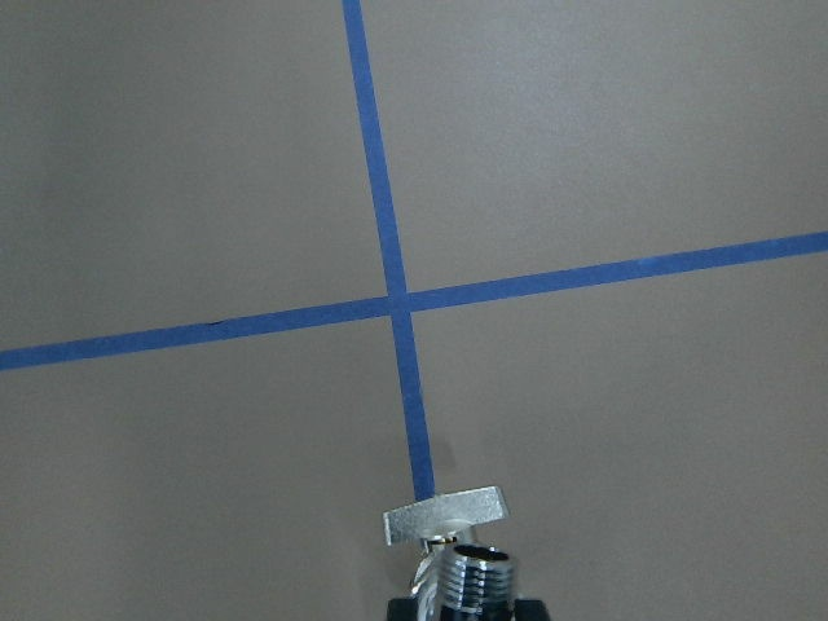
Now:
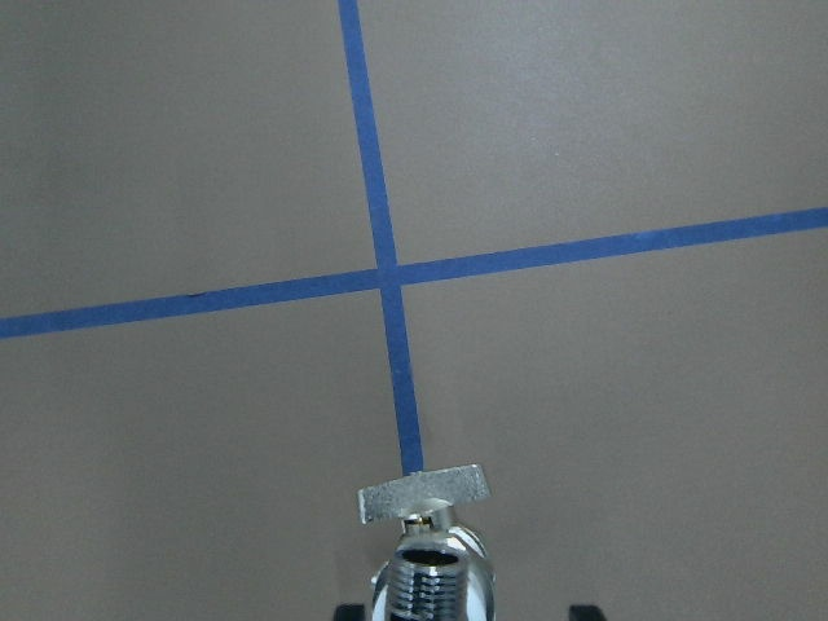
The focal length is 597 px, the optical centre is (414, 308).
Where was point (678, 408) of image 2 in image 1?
[681, 429]
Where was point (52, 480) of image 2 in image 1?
[78, 504]
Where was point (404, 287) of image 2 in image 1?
[414, 314]
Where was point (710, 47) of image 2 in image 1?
[708, 76]
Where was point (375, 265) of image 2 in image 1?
[386, 293]
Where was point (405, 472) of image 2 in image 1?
[420, 495]
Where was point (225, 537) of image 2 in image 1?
[245, 558]
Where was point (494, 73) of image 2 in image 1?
[499, 104]
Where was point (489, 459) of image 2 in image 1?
[503, 481]
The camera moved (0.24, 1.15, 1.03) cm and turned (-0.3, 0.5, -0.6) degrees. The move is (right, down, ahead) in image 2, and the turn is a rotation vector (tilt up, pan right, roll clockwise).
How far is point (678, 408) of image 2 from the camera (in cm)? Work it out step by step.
Same point in image 1: (681, 429)
Lens distortion: small
With the camera's turn undone = (681, 429) rotated by (0.3, -0.5, 0.6) degrees = (673, 428)
Shift in y = 428 - 408 = 20 px
Pixels from centre = 428 - 308 = 120 px
Depth = (focal length * move down - pixels from centre * move ahead) / shift = (597 * 1.15 - 120 * 1.03) / 20 = (686.55 - 123.6) / 20 = 562.95 / 20 = 28.1 cm
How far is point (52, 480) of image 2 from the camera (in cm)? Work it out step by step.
Same point in image 1: (78, 504)
Lens distortion: small
With the camera's turn undone = (78, 504) rotated by (0.3, -0.5, 0.6) degrees = (70, 498)
Shift in x = 70 - 52 = 18 px
Pixels from centre = 70 - 414 = -344 px
Depth = (focal length * move right - pixels from centre * move ahead) / shift = (597 * 0.24 - (-344) * 1.03) / 18 = (143.28 - (-354.32)) / 18 = 497.6 / 18 = 27.6 cm
